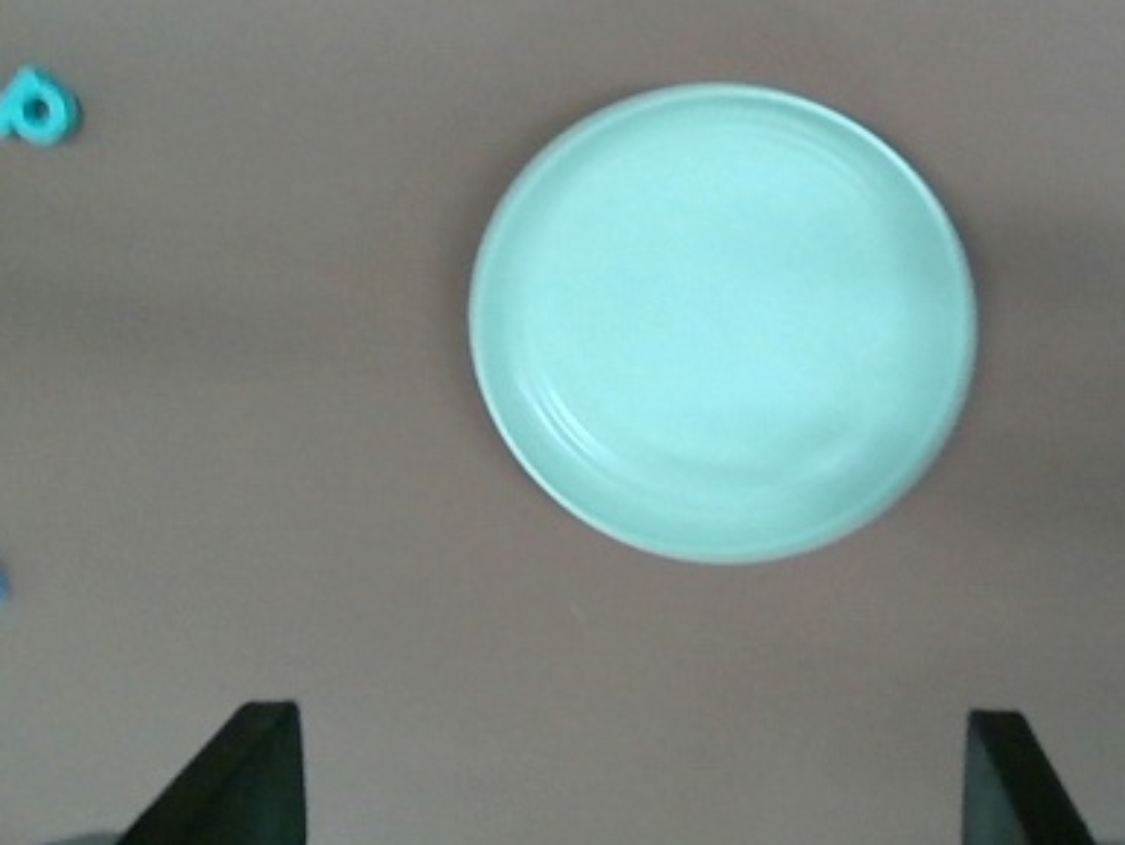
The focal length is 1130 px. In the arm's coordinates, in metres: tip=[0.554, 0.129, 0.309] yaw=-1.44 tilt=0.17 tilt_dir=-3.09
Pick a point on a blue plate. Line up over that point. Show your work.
Blue plate: at (727, 304)
Spot straight below the gripper: (693, 255)
Gap right in the picture ~ 0.013 m
Gap up in the picture ~ -0.021 m
Picture right, in the arm's axes = (cos(yaw), sin(yaw)) = (cos(-1.44), sin(-1.44)) = (0.130, -0.991)
Picture up, in the arm's axes = (-sin(yaw), cos(yaw)) = (0.991, 0.130)
Move = gap right * picture right + gap up * picture up = 0.013 * (0.130, -0.991) + (-0.021) * (0.991, 0.130) = (-0.019, -0.016) m
Goal = tip + move = (0.554, 0.129) + (-0.019, -0.016) = (0.535, 0.113) m
Distance to move = sqrt((-0.019)**2 + (-0.016)**2) = 0.025 m
Lined up before the move (within 0.02 m)? 0.025 >= 0.02, so no
